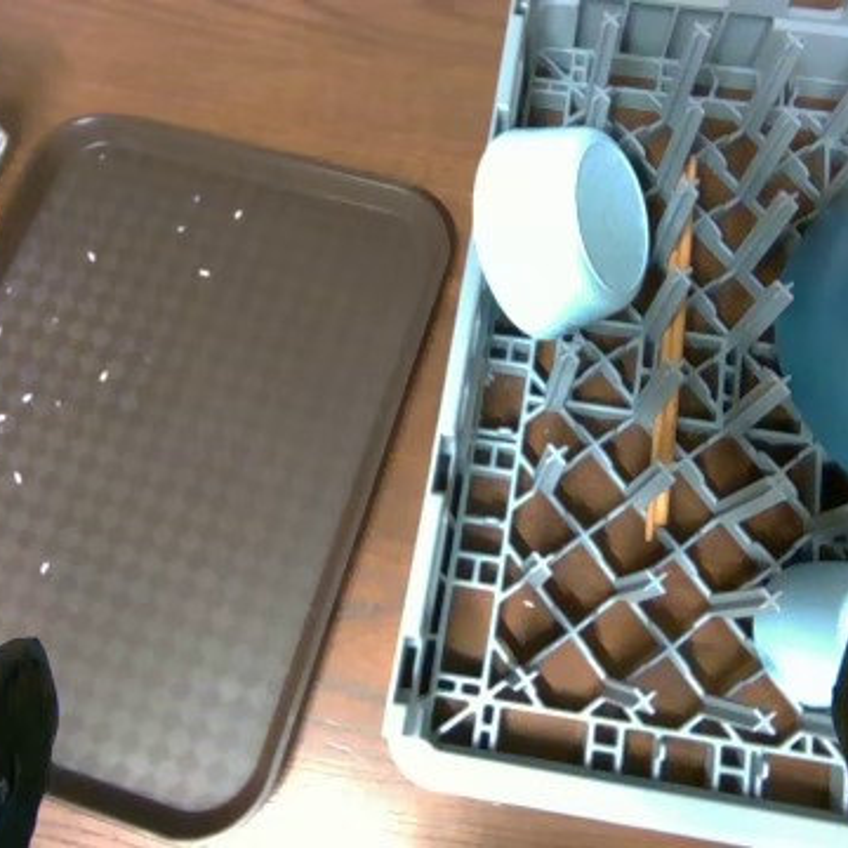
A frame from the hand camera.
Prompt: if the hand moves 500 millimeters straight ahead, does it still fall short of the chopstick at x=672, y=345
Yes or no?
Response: no

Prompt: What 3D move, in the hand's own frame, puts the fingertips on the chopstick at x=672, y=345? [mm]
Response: right: 131 millimeters, down: 76 millimeters, forward: 361 millimeters

